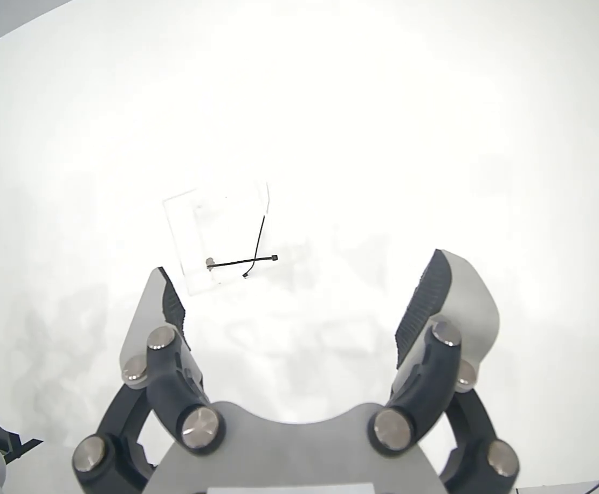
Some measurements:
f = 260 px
depth of the point at (163, 153)
Give it in inches. Tell me briefly.
Approximately 11.2 inches.

The point at (461, 25) or the point at (46, 295): which one is nearer the camera? Tell me briefly.
Pretty sure it's the point at (461, 25).

What's the as-the-crow-flies distance from the point at (46, 295) to the point at (461, 25), in inches? Tell me briefly.
About 21.9 inches, straight-line.

Kindly provide the distance between the point at (163, 153) and the point at (527, 455). Give it in inches. Tell me briefly.
Roughly 19.0 inches in a straight line.

